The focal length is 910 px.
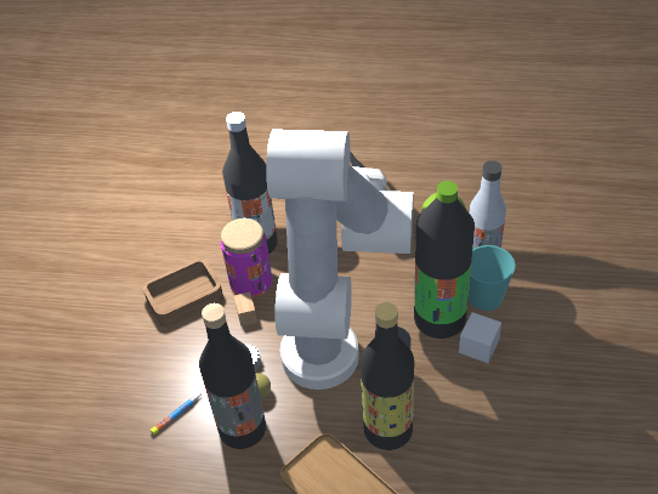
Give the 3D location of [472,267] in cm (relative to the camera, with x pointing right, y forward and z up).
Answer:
(24.5, 155.8, -3.5)

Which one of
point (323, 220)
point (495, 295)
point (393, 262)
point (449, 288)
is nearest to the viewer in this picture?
point (323, 220)

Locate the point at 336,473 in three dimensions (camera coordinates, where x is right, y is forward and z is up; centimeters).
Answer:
(1.2, 137.2, -34.2)

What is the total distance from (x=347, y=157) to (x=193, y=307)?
0.451 meters

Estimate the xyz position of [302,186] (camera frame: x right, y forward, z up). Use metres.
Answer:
(-0.036, 1.254, 0.083)

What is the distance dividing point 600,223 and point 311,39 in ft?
2.649

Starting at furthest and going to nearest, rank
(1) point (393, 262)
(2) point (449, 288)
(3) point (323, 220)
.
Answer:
(1) point (393, 262)
(2) point (449, 288)
(3) point (323, 220)

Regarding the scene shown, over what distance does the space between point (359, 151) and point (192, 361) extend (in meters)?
0.576

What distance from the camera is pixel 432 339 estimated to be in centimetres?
152.9

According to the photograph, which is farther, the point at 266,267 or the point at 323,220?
the point at 266,267

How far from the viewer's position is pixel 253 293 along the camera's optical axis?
159.2 centimetres

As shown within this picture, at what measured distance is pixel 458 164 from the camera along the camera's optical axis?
1.801 metres

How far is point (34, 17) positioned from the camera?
7.293 feet

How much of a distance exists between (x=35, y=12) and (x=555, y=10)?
1.243 meters

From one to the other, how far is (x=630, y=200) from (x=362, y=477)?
29.63 inches

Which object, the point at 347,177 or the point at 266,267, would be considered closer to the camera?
the point at 347,177

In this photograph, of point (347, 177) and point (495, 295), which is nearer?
point (347, 177)

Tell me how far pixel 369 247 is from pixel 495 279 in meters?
0.287

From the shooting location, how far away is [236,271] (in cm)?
155.1

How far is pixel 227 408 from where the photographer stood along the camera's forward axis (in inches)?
52.09

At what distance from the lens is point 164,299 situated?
63.58 inches

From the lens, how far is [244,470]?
1.388 metres

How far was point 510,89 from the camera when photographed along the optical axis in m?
1.942
